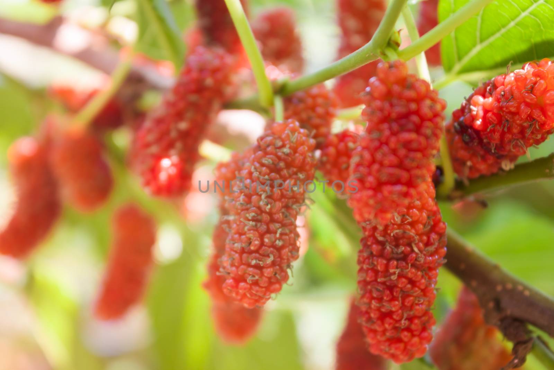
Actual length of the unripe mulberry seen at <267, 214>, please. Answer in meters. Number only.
0.026
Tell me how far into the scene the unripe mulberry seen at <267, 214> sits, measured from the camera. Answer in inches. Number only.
4.1
